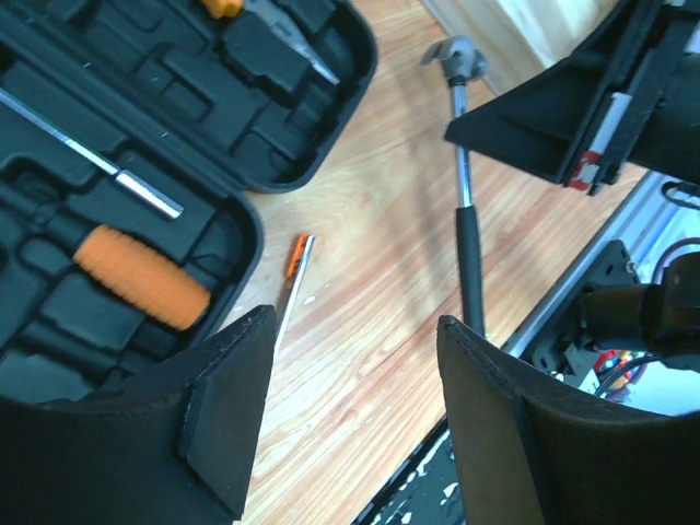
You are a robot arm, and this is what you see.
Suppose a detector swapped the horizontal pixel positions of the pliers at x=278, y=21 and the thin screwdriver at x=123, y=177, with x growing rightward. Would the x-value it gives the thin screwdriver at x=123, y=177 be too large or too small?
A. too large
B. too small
A
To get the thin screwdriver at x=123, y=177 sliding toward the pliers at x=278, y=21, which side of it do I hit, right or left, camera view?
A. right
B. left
B
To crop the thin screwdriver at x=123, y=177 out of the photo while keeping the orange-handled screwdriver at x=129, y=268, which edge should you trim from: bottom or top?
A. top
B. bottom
A
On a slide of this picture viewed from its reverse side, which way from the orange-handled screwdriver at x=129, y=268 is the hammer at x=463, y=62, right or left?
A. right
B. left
B
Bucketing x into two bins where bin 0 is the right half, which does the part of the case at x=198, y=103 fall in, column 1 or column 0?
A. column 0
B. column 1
B
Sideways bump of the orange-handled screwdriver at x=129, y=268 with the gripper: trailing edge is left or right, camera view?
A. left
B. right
B
